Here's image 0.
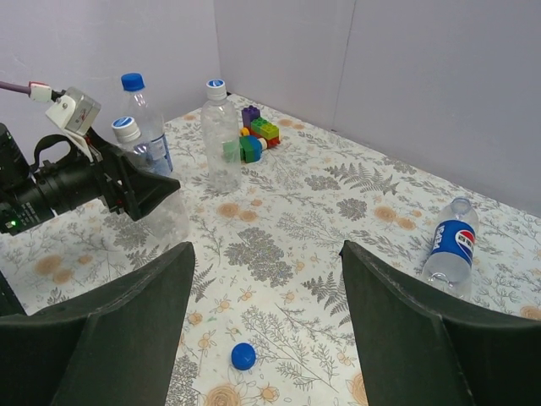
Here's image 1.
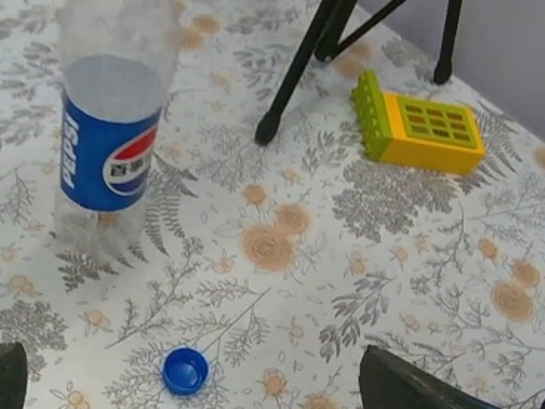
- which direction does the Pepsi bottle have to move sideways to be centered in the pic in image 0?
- left
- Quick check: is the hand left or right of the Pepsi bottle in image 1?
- right
